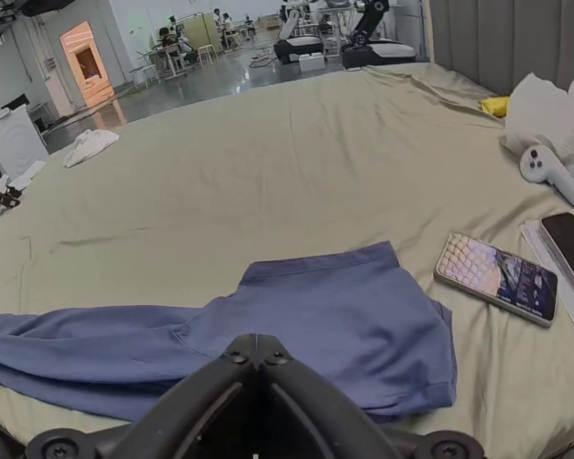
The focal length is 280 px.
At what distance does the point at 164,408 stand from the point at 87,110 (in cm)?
758.3

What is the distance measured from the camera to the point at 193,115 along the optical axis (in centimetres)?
85.5

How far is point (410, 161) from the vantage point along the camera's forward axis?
437mm

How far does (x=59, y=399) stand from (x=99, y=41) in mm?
7830

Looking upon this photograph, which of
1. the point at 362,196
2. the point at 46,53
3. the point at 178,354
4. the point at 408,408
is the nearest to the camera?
the point at 408,408

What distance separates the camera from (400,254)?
31.0cm

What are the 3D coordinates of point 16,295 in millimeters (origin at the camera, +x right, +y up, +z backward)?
(-485, -131, -344)

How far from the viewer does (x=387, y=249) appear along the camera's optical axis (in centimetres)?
29.3

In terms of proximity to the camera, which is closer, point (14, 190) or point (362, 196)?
point (362, 196)

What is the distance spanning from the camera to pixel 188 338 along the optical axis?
0.234m

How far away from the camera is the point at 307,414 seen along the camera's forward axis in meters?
0.065

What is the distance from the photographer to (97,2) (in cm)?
414.0

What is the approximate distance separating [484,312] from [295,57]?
405.5cm

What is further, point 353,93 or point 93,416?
point 353,93

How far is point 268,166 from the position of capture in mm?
501

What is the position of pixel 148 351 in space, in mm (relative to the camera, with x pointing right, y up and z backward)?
(-124, -114, -222)

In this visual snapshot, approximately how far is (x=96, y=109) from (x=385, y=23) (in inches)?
235.31

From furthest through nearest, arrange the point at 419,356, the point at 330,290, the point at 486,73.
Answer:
the point at 486,73 > the point at 330,290 > the point at 419,356

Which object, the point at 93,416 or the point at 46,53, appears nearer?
the point at 93,416

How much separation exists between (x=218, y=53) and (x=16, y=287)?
22.707ft

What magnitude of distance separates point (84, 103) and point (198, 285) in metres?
7.936

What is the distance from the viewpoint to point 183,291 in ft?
1.048

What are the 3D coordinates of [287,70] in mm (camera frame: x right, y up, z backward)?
(37, 2088, -3343)
